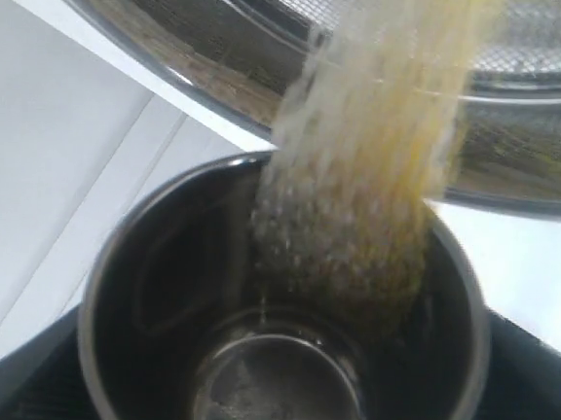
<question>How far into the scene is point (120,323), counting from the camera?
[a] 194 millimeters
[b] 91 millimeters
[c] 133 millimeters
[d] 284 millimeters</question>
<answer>[b]</answer>
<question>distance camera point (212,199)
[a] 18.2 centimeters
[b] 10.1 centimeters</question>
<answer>[b]</answer>
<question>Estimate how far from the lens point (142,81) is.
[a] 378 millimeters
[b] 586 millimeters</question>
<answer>[a]</answer>
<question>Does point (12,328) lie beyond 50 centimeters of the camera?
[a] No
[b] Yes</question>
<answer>[b]</answer>
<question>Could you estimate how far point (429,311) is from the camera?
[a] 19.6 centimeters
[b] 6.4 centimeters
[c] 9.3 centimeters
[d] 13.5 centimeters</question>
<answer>[c]</answer>
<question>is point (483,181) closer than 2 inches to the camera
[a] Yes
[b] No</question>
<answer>[b]</answer>
